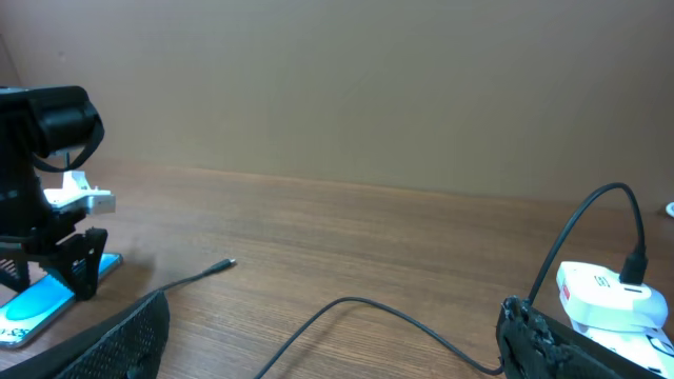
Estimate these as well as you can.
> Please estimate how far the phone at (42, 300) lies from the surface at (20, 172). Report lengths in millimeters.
About 145 mm
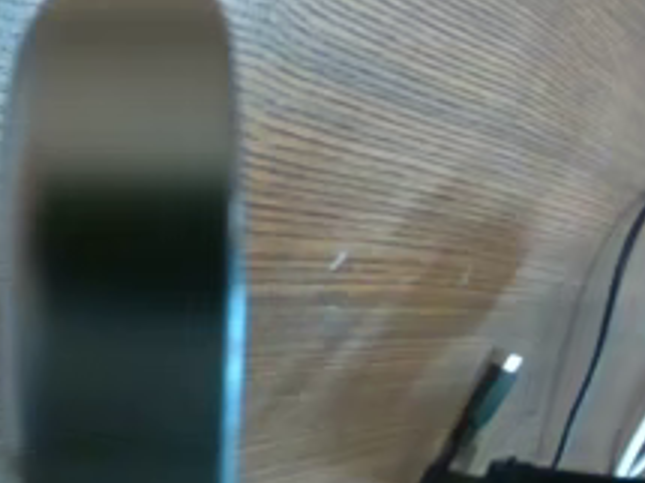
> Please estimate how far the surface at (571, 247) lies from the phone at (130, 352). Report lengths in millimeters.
About 369 mm
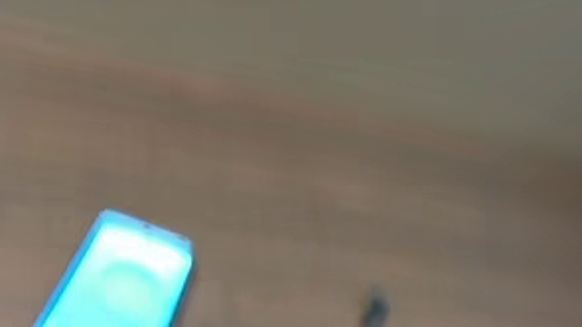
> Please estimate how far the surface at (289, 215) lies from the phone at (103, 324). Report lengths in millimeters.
About 187 mm
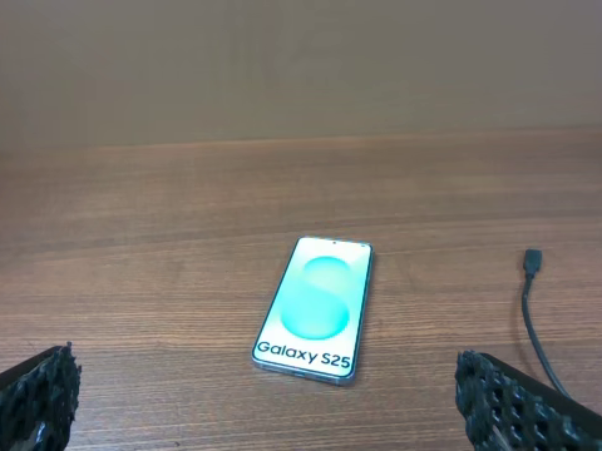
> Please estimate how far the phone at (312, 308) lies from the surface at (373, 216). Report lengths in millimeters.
About 152 mm
